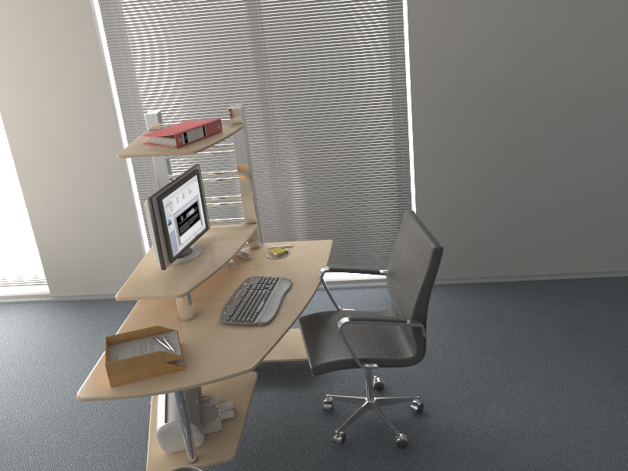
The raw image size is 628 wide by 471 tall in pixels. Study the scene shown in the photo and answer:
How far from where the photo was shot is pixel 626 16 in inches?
162

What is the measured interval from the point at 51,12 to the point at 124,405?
2.53 meters

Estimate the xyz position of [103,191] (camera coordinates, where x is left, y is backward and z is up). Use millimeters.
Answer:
(1501, -4894, 314)

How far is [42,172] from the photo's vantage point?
4.88m

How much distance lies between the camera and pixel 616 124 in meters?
4.38

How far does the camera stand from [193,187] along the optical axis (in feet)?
11.8

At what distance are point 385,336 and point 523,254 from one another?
180 centimetres

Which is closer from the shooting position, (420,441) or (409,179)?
(420,441)

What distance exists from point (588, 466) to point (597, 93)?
2335 mm

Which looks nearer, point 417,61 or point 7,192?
point 417,61

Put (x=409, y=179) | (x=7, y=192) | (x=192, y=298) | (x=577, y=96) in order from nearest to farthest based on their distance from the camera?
(x=192, y=298), (x=577, y=96), (x=409, y=179), (x=7, y=192)

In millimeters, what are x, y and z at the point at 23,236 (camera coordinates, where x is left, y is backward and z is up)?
(2187, -5187, -5)

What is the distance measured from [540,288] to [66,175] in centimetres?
341

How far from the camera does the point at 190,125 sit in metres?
3.54

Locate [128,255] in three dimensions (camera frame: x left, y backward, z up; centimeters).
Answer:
(137, -508, -15)

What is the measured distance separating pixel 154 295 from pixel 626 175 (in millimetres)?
3163

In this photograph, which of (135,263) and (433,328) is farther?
(135,263)

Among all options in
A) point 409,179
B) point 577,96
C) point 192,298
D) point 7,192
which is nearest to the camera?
point 192,298

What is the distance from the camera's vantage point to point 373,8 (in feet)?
14.1

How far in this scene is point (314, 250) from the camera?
3.90 meters

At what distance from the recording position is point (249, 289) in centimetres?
349

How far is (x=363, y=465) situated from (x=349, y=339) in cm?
61

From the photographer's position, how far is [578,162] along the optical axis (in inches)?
177
